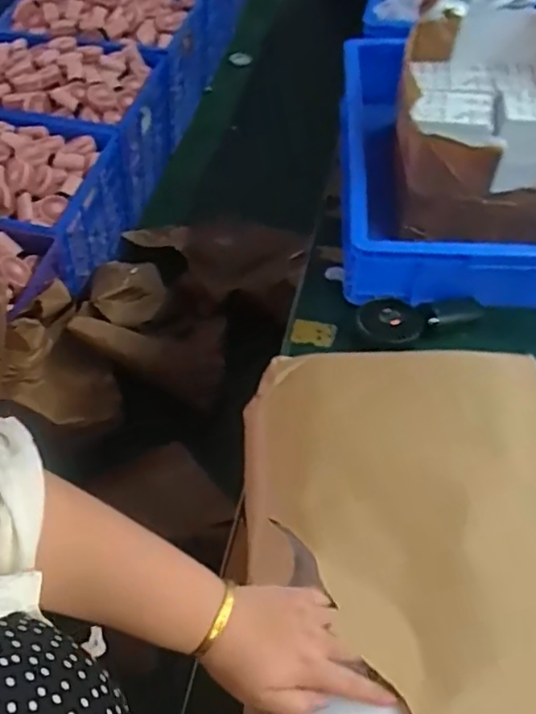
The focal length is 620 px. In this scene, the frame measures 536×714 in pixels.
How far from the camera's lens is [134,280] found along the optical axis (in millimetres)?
1565

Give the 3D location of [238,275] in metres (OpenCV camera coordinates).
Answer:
(-0.095, -0.224, 1.764)

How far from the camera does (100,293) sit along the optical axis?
4.919 feet

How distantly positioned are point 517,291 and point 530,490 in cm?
40.5

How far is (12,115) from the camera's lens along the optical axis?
62.07 inches

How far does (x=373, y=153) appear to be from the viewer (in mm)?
1134

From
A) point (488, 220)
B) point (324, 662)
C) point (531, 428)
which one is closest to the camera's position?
point (324, 662)

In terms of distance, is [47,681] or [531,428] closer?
[47,681]

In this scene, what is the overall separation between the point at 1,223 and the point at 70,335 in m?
0.30

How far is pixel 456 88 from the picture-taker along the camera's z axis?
1120mm

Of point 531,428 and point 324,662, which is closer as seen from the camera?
point 324,662

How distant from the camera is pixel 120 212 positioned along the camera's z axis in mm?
1794

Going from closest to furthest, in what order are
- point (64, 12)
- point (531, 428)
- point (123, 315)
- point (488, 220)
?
1. point (531, 428)
2. point (488, 220)
3. point (123, 315)
4. point (64, 12)

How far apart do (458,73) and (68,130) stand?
995 mm

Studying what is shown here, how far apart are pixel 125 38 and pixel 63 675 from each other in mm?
1945

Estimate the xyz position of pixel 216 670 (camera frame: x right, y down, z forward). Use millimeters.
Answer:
(-41, 239, 453)

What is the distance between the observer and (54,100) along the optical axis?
5.511ft

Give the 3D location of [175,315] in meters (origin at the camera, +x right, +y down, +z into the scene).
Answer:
(-0.286, -0.119, 1.830)

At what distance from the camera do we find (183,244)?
1.83 m

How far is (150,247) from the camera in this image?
5.980ft

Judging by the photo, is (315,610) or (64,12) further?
(64,12)

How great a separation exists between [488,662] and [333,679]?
12.6 centimetres

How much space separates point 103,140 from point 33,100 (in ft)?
0.81
